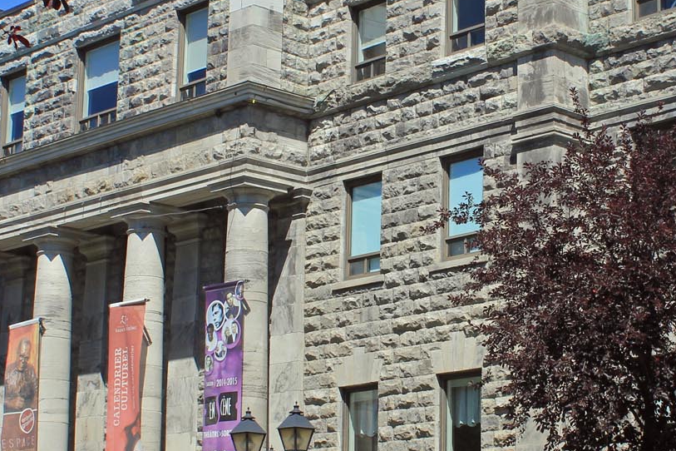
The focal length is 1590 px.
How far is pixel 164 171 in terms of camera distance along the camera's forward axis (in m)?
34.3

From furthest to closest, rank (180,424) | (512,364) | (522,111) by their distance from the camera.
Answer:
1. (180,424)
2. (522,111)
3. (512,364)

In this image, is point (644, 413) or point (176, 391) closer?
point (644, 413)

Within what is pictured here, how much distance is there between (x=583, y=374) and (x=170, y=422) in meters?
15.6

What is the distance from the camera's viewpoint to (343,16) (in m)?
33.5

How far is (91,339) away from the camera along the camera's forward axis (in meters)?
38.1

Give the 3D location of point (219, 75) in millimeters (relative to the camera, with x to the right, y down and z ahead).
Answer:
(-2500, -3167, 33806)

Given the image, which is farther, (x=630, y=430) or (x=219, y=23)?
(x=219, y=23)

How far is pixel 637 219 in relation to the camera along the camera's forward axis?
68.2 ft

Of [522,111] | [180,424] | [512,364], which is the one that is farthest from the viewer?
[180,424]

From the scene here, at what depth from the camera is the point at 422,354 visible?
30470 mm

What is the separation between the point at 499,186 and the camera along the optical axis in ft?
78.4

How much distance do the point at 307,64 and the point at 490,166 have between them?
21.1 ft

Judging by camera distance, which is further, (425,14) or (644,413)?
(425,14)

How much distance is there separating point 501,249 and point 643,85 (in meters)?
7.29

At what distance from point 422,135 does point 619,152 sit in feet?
28.9

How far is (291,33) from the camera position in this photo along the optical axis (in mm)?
34173

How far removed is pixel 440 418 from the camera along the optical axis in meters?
30.0

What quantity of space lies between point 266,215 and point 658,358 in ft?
44.8

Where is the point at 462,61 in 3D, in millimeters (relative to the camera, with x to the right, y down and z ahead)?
(2389, -3141, 30370)

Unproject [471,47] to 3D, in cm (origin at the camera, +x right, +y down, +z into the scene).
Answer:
(262, -348, 3099)

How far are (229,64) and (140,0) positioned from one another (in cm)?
387

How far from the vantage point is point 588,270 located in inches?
821
